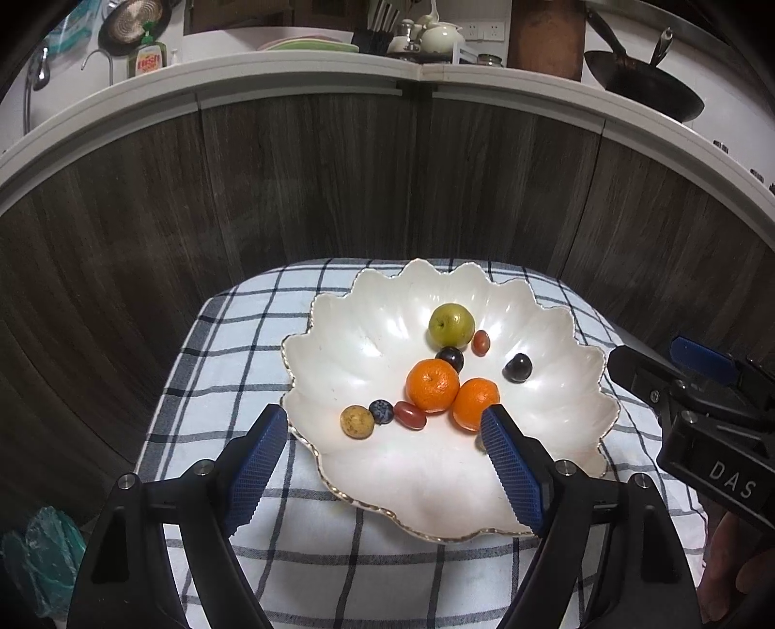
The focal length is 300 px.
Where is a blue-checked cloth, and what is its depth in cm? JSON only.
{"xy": [321, 562], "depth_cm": 16.1}
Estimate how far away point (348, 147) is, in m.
0.47
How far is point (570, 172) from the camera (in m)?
0.37
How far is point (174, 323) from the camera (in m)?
0.40
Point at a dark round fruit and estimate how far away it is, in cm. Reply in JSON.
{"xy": [518, 370], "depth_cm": 27.4}
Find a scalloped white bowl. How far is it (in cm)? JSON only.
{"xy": [429, 479], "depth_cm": 20.9}
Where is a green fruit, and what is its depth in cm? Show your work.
Location: (450, 326)
Opposite edges: (428, 323), (474, 326)
Size in the image = sqrt((474 - 428)**2 + (326 - 323)**2) = 46 px
Real size ~ 4.7 cm
Depth = focal length * real size / size in the image = 300 * 4.7 / 46 = 30.7 cm
